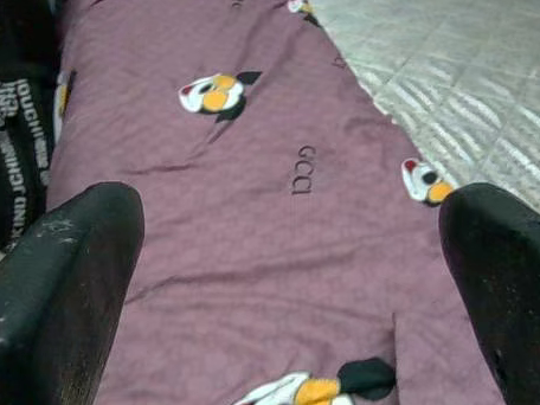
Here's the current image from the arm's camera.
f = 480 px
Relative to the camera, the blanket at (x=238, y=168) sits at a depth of 58.5 cm.
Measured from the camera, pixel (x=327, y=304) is 44.3 cm away.
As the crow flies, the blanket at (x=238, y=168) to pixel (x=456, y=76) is 43.1 cm.
